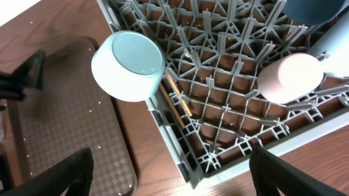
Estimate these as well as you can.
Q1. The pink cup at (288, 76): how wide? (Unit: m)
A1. Around 0.063 meters

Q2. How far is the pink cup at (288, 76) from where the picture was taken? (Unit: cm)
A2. Around 24.6 centimeters

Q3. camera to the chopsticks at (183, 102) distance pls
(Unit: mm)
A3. Around 360 millimeters

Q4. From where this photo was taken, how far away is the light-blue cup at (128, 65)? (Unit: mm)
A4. Around 249 millimeters

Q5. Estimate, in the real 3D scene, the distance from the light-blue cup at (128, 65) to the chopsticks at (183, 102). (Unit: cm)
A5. Around 15.0 centimeters

